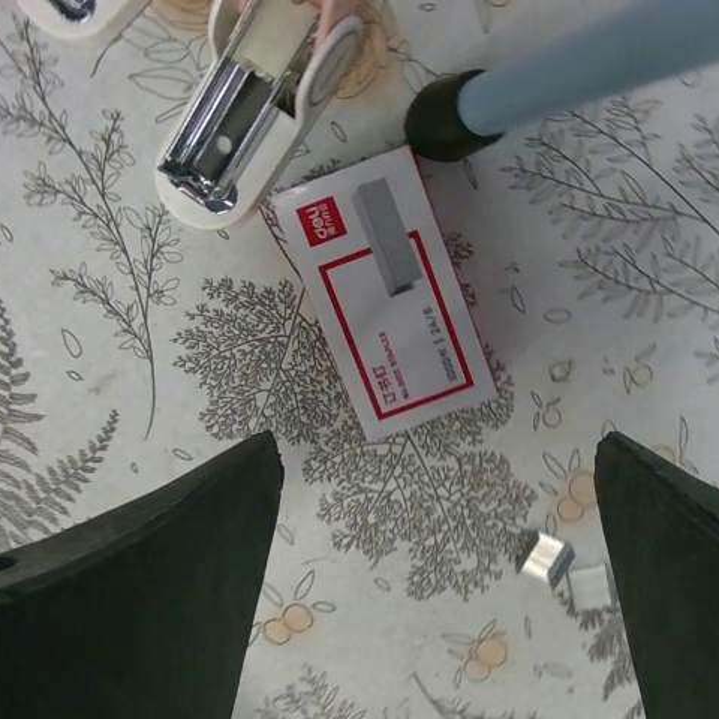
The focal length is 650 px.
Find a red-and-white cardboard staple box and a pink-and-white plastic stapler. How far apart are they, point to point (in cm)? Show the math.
Red-and-white cardboard staple box: at (390, 307), depth ≈ 16.6 cm
Pink-and-white plastic stapler: at (247, 120), depth ≈ 15.4 cm
Gap across the image ≈ 5.5 cm
Depth gap = 16.6 − 15.4 = 1.2 cm
Straight-line distance = √(gap across the image² + depth gap²) = √(5.5² + 1.2²) = 5.6 cm
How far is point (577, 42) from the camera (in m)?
0.11
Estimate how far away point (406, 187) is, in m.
0.16
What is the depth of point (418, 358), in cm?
16.8
